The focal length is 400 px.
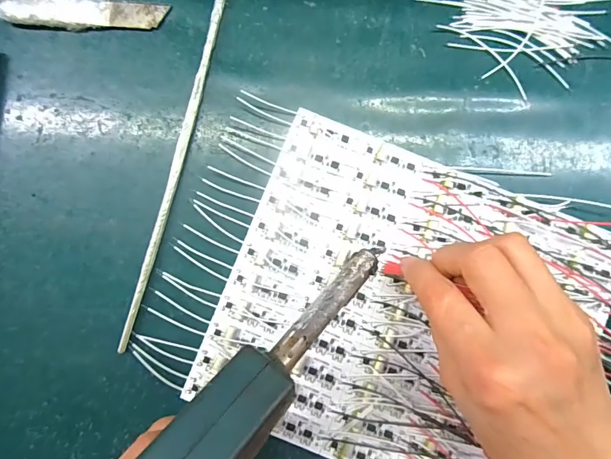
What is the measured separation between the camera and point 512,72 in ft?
0.866

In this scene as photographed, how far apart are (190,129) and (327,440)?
8.34 inches

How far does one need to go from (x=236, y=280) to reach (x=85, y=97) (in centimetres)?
15.2

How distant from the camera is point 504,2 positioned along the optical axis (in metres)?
0.262

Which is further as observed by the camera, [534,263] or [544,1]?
[544,1]

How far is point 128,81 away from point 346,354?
0.222m

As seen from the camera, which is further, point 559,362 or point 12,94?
point 12,94

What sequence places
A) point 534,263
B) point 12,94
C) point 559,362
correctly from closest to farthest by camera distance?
1. point 559,362
2. point 534,263
3. point 12,94

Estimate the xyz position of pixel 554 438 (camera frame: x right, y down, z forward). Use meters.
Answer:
(0.105, 0.088, 0.179)

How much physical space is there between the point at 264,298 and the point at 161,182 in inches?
3.81

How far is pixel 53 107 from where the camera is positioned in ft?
0.792

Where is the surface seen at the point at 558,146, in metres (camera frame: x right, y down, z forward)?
(0.165, -0.054, 0.265)

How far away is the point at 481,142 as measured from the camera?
0.264 m

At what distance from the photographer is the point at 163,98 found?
247 millimetres

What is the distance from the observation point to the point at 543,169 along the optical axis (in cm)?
26.4

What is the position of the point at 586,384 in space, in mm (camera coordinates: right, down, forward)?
(121, 66, 181)

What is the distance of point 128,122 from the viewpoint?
0.810 ft

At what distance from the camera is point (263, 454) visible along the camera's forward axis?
0.253 meters

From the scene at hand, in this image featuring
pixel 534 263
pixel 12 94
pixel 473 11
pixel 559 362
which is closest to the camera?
pixel 559 362

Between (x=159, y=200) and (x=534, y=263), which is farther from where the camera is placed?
(x=159, y=200)

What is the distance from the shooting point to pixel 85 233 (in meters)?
0.244

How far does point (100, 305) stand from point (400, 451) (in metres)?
0.208
